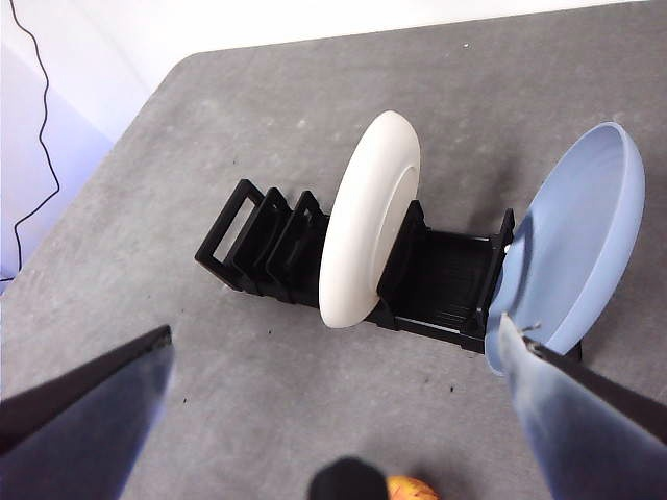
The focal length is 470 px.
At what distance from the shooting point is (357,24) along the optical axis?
2.594 feet

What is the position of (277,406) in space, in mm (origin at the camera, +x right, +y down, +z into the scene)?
(-66, 163, 483)

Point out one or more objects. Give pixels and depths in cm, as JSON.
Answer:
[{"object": "cream-white plate", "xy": [365, 223], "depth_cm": 33.7}, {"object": "black plate rack", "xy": [438, 282], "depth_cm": 48.3}, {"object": "blue plate", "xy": [573, 245], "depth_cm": 36.4}]

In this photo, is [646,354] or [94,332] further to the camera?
[94,332]

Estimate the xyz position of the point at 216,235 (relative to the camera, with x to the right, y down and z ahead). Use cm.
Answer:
(-14.8, -1.5, 55.5)

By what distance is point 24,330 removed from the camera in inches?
28.63

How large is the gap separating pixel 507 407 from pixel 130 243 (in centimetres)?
59.7

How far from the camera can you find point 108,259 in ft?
2.420

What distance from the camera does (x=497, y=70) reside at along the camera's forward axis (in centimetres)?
61.8

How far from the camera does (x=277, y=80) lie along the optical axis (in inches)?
32.37

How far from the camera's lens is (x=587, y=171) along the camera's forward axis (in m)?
0.374

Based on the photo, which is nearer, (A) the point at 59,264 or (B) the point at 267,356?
(B) the point at 267,356

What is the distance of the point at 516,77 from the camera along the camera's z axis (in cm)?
59.8

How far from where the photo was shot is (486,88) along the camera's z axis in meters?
0.609

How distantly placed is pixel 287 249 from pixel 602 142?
1.048ft

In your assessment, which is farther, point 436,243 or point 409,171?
point 436,243

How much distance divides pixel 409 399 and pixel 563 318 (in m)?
0.202

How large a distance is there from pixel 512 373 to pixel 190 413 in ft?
1.556
